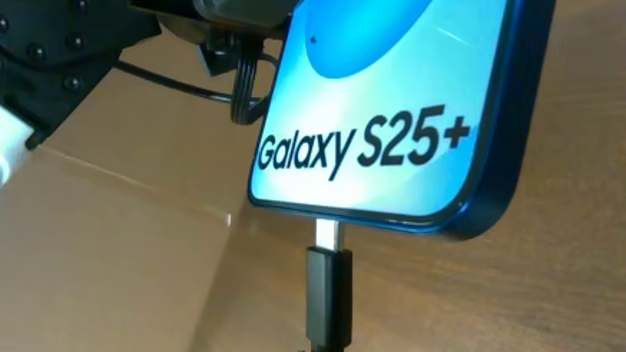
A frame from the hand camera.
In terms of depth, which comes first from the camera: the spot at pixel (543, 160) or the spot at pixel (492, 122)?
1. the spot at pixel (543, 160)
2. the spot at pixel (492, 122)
2
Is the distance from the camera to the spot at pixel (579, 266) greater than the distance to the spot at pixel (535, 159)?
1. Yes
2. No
2
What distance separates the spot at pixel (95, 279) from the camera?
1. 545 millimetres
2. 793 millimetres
2
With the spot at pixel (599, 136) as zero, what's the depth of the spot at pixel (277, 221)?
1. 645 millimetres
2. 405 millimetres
2
